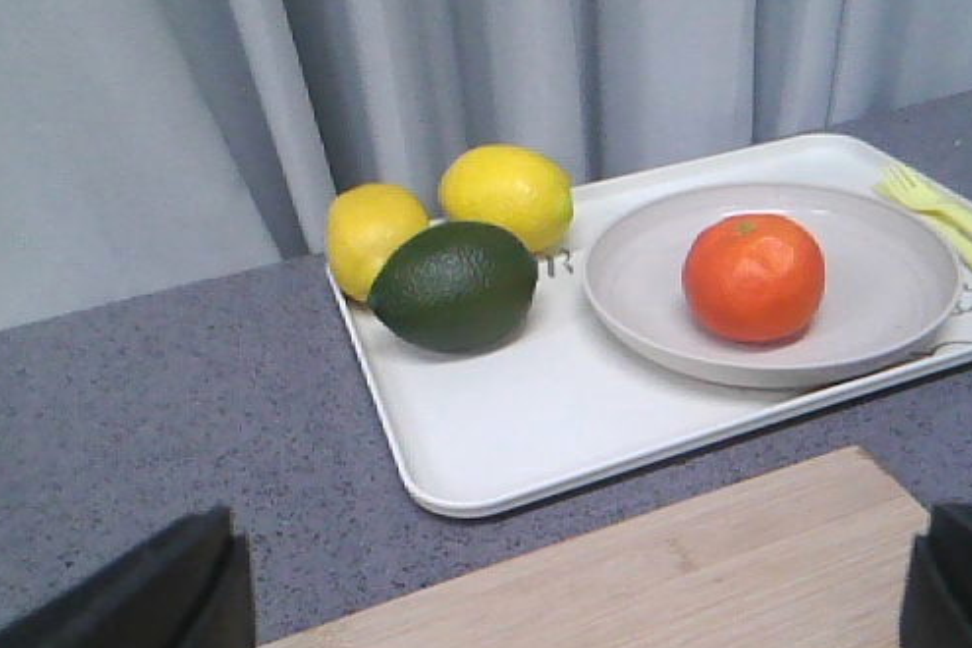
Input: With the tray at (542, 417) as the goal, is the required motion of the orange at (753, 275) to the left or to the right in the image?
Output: Left.
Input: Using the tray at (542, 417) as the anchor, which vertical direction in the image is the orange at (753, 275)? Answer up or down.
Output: Up.
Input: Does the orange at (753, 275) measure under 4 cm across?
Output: No.
